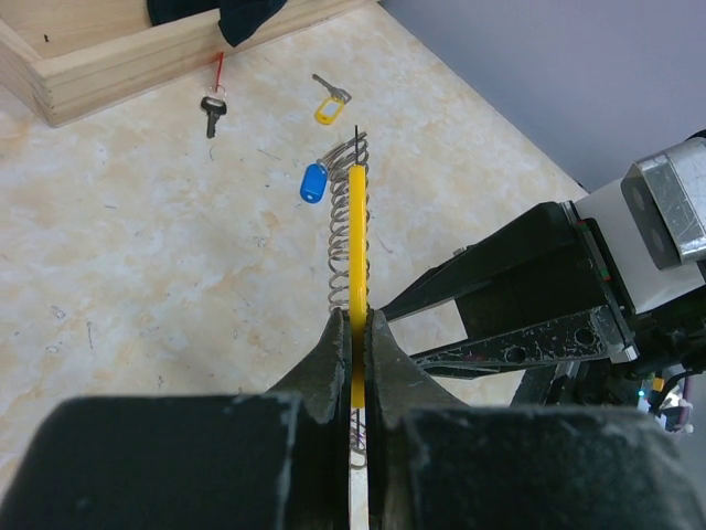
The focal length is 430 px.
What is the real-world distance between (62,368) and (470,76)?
680 mm

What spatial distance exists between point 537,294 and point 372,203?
261 mm

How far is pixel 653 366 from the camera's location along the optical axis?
437 millimetres

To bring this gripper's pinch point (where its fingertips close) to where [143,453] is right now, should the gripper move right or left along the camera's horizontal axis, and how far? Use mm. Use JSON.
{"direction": "left", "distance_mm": 17}

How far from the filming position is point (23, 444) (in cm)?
24.5

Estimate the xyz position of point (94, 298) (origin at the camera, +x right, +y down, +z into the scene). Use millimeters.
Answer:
(-183, 23, 296)

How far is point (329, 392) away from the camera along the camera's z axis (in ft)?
0.265

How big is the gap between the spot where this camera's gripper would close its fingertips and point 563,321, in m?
0.101

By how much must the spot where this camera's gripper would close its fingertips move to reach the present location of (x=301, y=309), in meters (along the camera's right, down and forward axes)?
(-0.048, 0.017, 0.208)

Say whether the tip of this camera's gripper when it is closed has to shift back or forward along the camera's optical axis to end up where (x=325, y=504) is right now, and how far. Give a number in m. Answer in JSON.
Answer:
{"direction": "back", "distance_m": 0.091}

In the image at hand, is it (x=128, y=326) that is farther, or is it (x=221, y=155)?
(x=221, y=155)

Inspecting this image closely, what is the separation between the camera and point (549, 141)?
694 mm

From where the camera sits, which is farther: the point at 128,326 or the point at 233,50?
the point at 233,50

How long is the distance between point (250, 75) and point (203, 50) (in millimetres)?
58

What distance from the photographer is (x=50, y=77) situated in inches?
12.07

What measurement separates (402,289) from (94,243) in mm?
257

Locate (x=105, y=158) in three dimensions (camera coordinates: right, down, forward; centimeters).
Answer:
(-20.7, -8.8, 34.9)

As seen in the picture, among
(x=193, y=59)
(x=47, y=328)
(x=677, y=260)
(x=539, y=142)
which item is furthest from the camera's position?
(x=539, y=142)

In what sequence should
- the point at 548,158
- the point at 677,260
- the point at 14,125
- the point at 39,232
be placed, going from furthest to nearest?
the point at 548,158
the point at 14,125
the point at 39,232
the point at 677,260

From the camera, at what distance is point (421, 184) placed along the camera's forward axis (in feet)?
1.618

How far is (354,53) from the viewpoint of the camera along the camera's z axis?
1.847 feet

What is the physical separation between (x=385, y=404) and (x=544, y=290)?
0.521 ft

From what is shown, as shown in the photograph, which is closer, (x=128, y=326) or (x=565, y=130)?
(x=128, y=326)

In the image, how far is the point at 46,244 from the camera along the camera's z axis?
300mm

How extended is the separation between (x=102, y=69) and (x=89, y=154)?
0.221 ft

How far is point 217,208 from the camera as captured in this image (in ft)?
1.215

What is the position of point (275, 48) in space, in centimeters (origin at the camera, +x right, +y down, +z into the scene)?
(-9.8, -25.6, 50.4)
